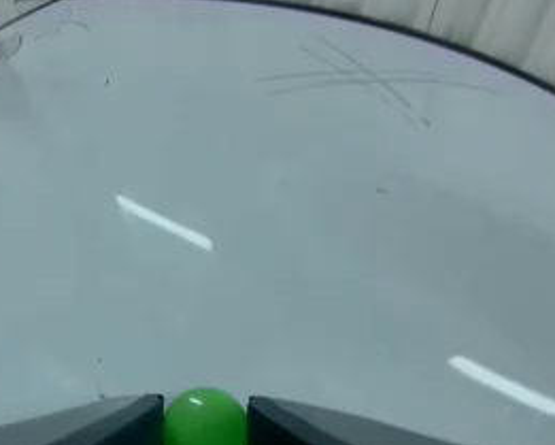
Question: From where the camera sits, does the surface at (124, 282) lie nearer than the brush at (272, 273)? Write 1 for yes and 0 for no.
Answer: not in view

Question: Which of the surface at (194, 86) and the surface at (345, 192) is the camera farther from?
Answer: the surface at (194, 86)

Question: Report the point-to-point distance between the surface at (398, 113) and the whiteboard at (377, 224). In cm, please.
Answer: 12 centimeters

